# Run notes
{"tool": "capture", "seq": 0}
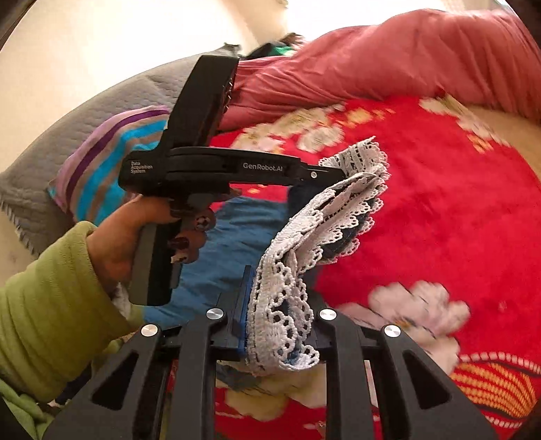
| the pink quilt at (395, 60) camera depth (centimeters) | 38 |
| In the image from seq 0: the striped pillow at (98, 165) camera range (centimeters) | 53 |
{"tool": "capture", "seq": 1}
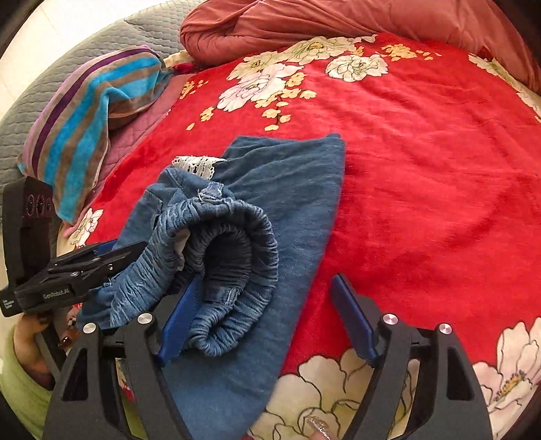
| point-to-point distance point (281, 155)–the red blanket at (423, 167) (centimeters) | 11 |
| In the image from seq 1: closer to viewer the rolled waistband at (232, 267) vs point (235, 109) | rolled waistband at (232, 267) |
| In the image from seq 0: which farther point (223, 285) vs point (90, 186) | point (90, 186) |
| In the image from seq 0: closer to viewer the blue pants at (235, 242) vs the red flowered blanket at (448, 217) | red flowered blanket |
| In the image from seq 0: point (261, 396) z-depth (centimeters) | 13 |
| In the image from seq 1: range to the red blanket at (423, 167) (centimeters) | 13 |
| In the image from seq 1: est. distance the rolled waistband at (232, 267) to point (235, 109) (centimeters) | 26 |
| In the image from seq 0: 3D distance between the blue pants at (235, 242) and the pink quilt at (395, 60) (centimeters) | 59 |
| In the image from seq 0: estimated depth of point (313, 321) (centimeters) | 8 |
